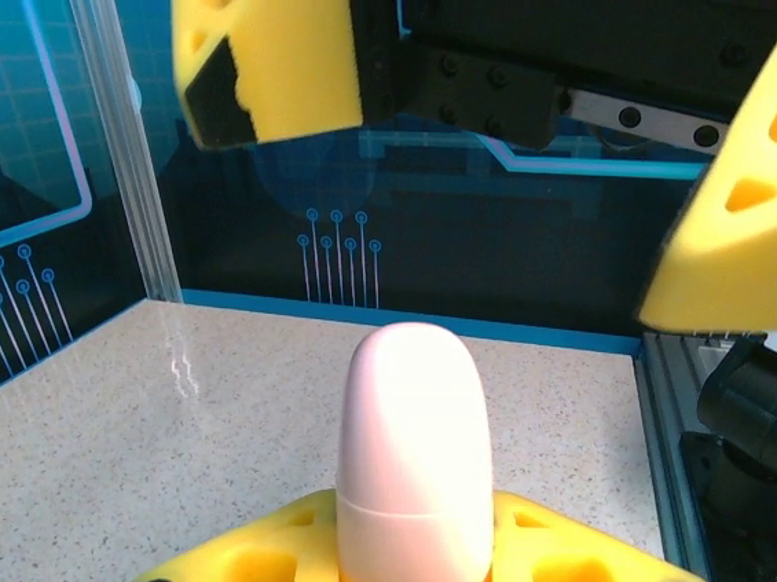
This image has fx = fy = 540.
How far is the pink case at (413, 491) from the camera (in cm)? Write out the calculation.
Physical size: about 1.9 cm
Edge pixels: (336, 491), (493, 491)
Apparent size = 493 - 336 = 157 px
Distance from the camera = focal length * physical size / apparent size = 540 * 1.9 / 157 = 6.5 cm
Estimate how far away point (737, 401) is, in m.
0.35
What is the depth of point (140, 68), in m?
0.72
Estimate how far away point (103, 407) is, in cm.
57.3
